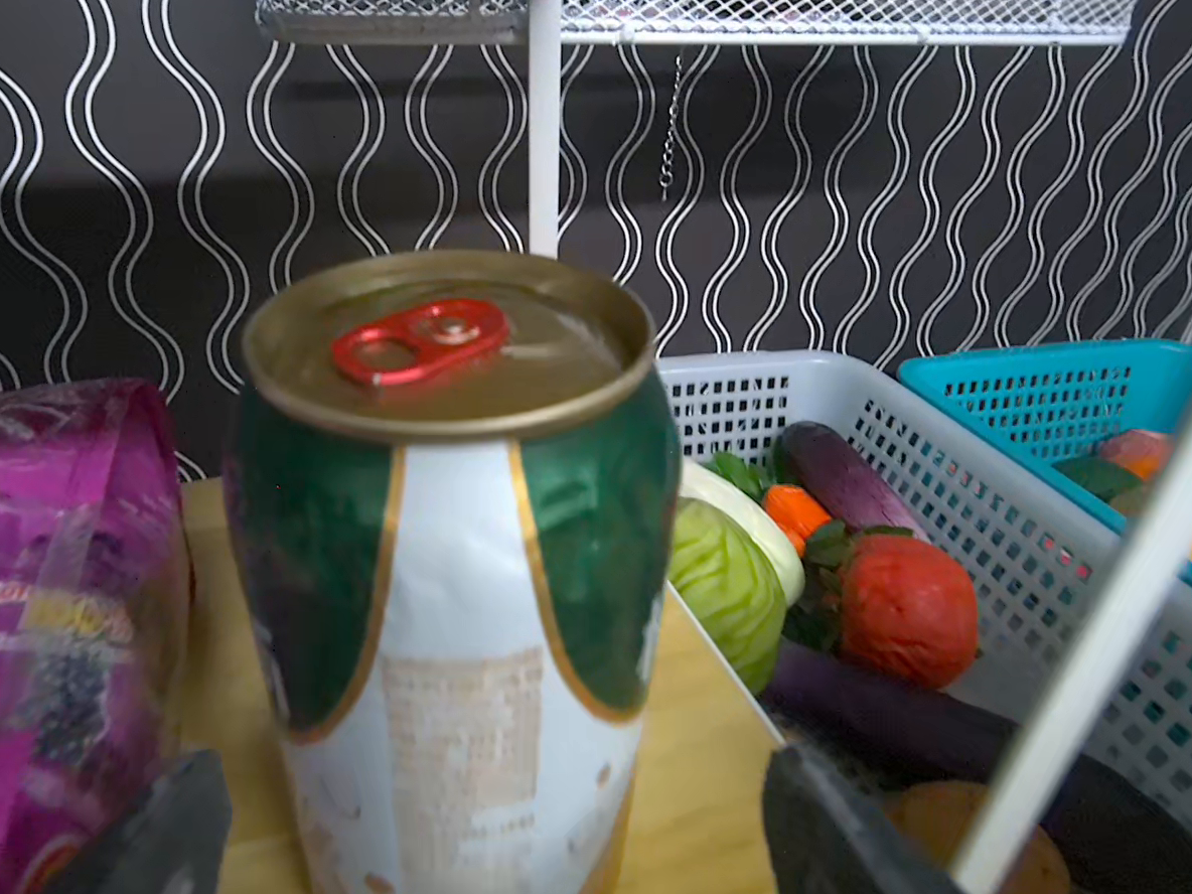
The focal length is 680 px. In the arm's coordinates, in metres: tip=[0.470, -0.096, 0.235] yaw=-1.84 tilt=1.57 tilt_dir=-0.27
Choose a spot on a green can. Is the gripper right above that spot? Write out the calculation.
Green can: pixel (450, 461)
Going straight down, the gripper lands at: (492, 796)
Offset right in the image ≈ -0.005 m
Offset up in the image ≈ 0.001 m
Image right, in the arm's axes = (cos(yaw), sin(yaw)) = (cos(-1.84), sin(-1.84)) = (-0.266, -0.964)
Image up, in the arm's axes = (-sin(yaw), cos(yaw)) = (0.964, -0.266)
Move = offset right · image right + offset up · image up = -0.005 · (-0.266, -0.964) + 0.001 · (0.964, -0.266) = (0.002, 0.005) m
New position = tip + move = (0.470, -0.096) + (0.002, 0.005) = (0.472, -0.091) m
Length of the move = √(0.002² + 0.005²) = 0.005 m
Lined up (within 0.02 m)? 0.005 < 0.02, so yes
